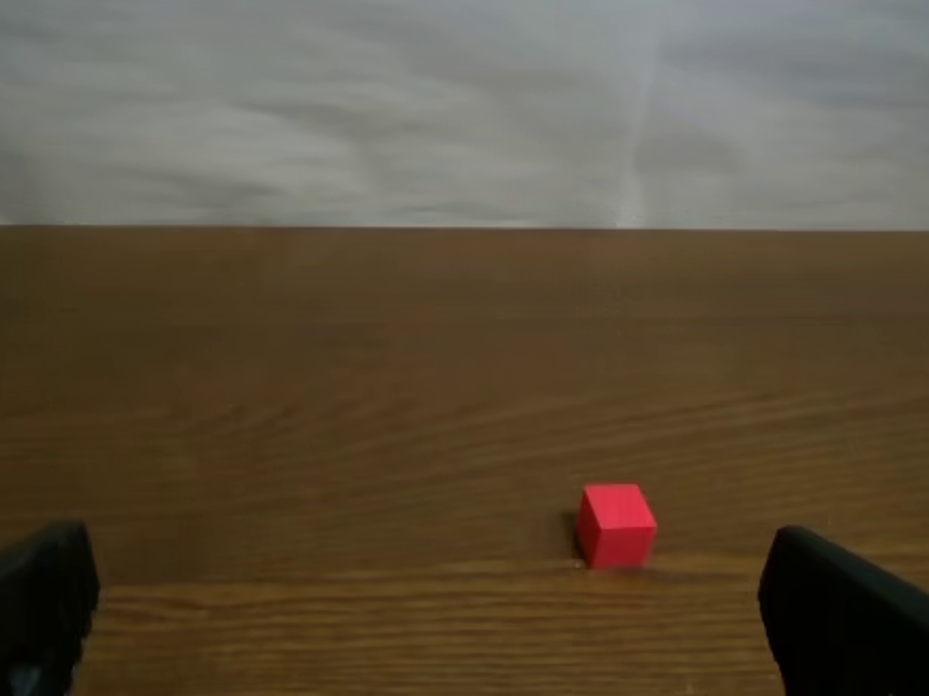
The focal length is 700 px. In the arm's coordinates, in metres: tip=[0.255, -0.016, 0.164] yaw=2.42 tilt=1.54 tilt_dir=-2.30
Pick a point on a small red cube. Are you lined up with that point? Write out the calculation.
Small red cube: pixel (617, 525)
Where the gripper would land if it went straight down: below the image
Error right in the image ≈ 0.085 m
Error up in the image ≈ 0.159 m
Image right, in the arm's axes = (cos(yaw), sin(yaw)) = (cos(2.42), sin(2.42)) = (-0.751, 0.661)
Image up, in the arm's axes = (-sin(yaw), cos(yaw)) = (-0.661, -0.751)
Move = error right × image right + error up × image up = 0.085 × (-0.751, 0.661) + 0.159 × (-0.661, -0.751) = (-0.169, -0.063) m
Target = tip + move = (0.255, -0.016) + (-0.169, -0.063) = (0.086, -0.079) m
Length of the move = √((-0.169)² + (-0.063)²) = 0.180 m
Lined up (within 0.02 m)? 0.180 ≥ 0.02, so no
